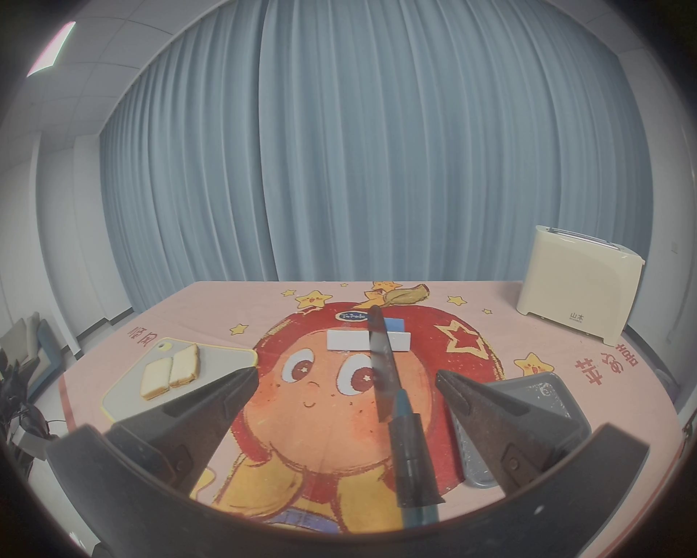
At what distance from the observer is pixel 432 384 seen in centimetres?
19.5

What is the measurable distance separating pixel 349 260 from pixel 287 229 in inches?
15.02

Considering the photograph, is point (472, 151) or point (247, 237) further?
point (247, 237)

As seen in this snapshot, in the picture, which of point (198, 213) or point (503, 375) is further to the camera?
point (198, 213)

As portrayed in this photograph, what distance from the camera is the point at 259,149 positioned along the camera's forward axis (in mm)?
841

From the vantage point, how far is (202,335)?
1.009 ft

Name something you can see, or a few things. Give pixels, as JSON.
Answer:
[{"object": "dark grey tray", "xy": [541, 396]}]

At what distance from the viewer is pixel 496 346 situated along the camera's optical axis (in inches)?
8.97

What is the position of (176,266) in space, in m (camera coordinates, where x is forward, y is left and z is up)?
(1.285, 1.482, 0.110)

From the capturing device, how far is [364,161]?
79.2cm

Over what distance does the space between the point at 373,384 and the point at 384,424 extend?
53 millimetres

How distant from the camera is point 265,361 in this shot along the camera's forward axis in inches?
9.84

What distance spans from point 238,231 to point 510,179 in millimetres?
1528

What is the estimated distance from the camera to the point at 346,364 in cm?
24.1

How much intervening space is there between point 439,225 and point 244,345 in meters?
0.908

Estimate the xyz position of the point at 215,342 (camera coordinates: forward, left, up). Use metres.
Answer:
(0.292, 0.241, -0.114)

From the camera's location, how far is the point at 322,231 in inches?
38.66

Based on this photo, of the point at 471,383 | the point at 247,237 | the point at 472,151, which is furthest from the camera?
the point at 247,237
